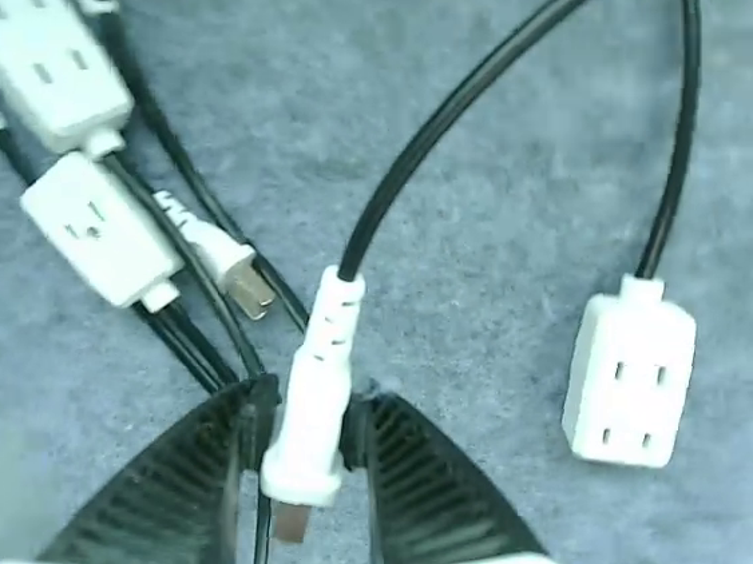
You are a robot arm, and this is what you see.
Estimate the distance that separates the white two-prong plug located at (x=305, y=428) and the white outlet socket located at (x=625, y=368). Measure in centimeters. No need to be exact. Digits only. 11
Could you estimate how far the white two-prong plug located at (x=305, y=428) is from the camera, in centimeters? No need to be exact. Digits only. 12
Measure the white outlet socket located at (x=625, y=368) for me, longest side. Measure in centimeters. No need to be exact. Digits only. 6
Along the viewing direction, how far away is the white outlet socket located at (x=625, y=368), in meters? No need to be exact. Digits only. 0.18
